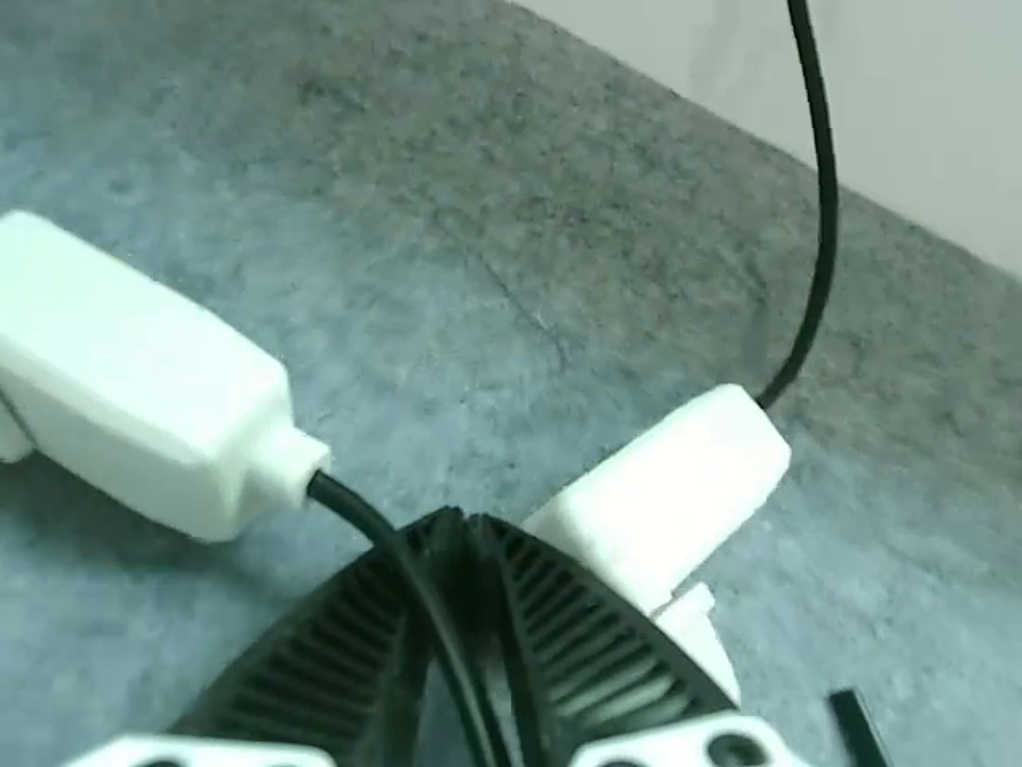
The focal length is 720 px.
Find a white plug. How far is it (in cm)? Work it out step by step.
Location: (125, 387)
Edge pixels: (87, 479), (186, 299)
Span in pixels = √((186 - 87)² + (479 - 299)²) = 205 px
Real span ≈ 3.0 cm
Distance = focal length × real span / span in pixels = 720 × 3.0 / 205 = 10.5 cm
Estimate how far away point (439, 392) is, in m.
0.146
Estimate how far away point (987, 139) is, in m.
0.210
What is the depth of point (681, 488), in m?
0.124
